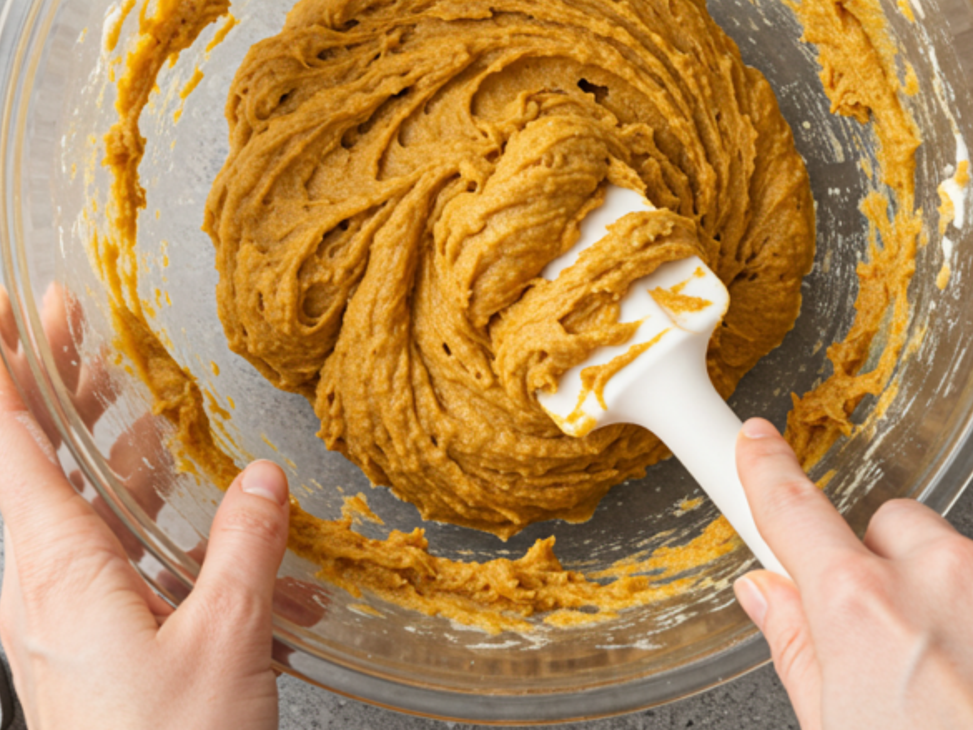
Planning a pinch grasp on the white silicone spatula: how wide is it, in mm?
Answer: 54 mm
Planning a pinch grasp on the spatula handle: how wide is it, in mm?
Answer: 19 mm
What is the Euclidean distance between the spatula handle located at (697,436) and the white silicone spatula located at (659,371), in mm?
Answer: 20 mm
